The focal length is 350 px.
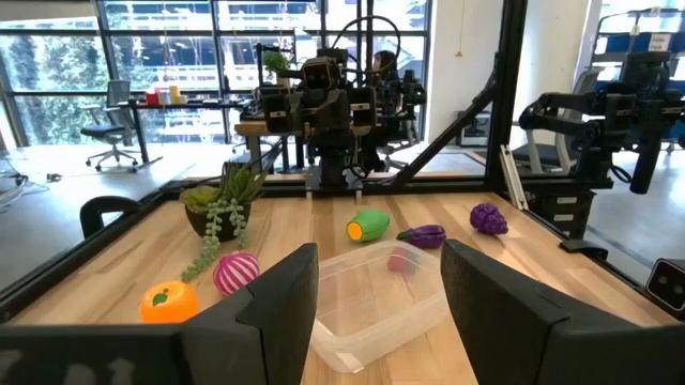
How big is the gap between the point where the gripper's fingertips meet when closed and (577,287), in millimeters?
433

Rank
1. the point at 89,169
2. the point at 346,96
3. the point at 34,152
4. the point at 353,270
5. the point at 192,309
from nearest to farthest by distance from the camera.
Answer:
the point at 192,309, the point at 353,270, the point at 346,96, the point at 89,169, the point at 34,152

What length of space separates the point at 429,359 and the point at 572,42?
480.4 cm

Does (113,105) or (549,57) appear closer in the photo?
(113,105)

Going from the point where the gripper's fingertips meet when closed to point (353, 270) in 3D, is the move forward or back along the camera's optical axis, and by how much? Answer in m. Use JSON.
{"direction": "forward", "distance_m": 0.315}

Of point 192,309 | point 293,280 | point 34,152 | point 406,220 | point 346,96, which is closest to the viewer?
point 293,280

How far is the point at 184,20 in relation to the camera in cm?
396.1

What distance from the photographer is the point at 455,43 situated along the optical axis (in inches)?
173.98

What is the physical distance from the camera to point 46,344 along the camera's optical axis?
3.5cm

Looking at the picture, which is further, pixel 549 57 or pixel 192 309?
pixel 549 57

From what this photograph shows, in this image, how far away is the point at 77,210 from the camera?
314.1cm

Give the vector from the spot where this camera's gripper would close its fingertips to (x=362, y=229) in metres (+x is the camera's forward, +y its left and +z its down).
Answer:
(0.416, -0.015, 0.031)

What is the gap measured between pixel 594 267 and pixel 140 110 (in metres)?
4.596

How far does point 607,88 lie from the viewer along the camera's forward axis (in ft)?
2.452

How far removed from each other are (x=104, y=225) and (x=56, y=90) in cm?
477.8

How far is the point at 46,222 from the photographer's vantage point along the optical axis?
292.1cm

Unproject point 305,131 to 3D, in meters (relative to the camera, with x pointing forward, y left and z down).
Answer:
(0.583, 0.067, -0.110)

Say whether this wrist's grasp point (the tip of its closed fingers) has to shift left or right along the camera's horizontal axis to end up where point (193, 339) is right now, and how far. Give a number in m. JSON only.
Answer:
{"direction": "left", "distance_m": 0.027}

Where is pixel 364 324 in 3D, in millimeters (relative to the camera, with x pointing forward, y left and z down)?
(364, -20, 135)

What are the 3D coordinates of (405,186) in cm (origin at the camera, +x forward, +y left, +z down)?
(77.7, -13.3, -2.2)

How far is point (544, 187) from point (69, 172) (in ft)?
15.708

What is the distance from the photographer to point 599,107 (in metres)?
0.746

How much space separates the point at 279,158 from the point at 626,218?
2.868 meters

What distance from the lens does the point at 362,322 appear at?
36.8 centimetres

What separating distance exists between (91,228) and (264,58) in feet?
8.729

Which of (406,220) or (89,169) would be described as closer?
(406,220)

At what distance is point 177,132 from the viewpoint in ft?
13.640
